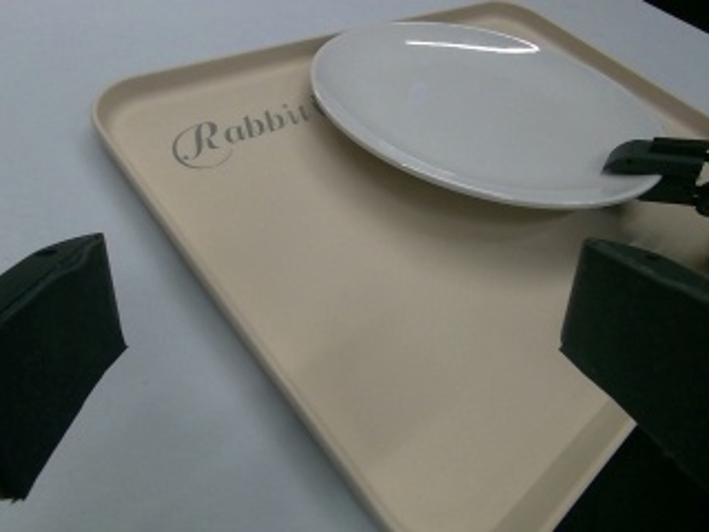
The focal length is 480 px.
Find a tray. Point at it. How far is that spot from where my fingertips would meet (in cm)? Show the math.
Where the fingertips would meet: at (351, 274), depth ≈ 11.2 cm
Tray: at (388, 282), depth ≈ 21.1 cm
Forward = object depth - fingertip depth = 21.1 - 11.2 = 9.9 cm
Right of the fingertips ≈ 2.5 cm
Down from the fingertips ≈ 0.5 cm
Total distance = sqrt(forward^2 + right^2 + down^2) = sqrt(9.9^2 + 2.5^2 + 0.5^2) = 10.2 cm
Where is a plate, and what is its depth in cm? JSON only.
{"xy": [499, 118], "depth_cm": 30.9}
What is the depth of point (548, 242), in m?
0.248
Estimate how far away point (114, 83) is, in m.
0.240
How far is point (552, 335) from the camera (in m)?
0.211
